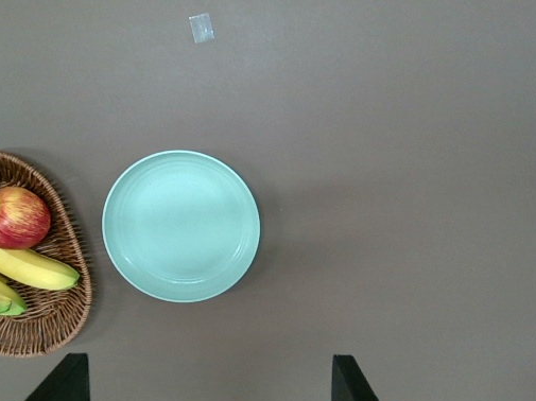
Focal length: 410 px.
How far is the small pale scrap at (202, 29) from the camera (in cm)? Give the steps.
Physical span: about 2.9 cm
Endpoints: (198, 15), (205, 40)
Span in the image = sqrt((205 - 198)^2 + (40 - 15)^2) = 26 px
Distance from the camera = focal length * physical span / span in the image = 410 * 2.9 / 26 = 45.7 cm
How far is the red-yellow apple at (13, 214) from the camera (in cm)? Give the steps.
Physical span: about 7.1 cm
Endpoints: (13, 187), (13, 248)
Span in the image = 248 - 187 = 61 px
Distance from the camera = focal length * physical span / span in the image = 410 * 7.1 / 61 = 47.7 cm
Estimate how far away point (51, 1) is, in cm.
48.0
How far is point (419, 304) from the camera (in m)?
0.566
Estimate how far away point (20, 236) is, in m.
0.468
